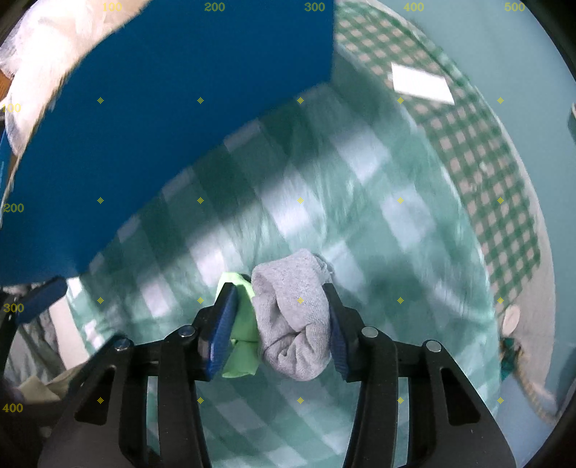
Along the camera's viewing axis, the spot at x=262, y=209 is 13.8 cm out.
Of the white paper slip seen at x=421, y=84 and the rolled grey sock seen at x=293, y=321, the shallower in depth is the rolled grey sock.
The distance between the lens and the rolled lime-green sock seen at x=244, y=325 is 10.2 cm.
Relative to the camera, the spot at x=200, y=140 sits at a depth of 13.5 cm.
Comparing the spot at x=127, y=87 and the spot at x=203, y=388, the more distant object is the spot at x=203, y=388.
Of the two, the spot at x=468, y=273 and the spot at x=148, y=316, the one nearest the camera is the spot at x=468, y=273.
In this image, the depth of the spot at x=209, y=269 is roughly 14.0 cm.
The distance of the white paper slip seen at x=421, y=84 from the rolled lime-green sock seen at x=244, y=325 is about 75.0 cm.
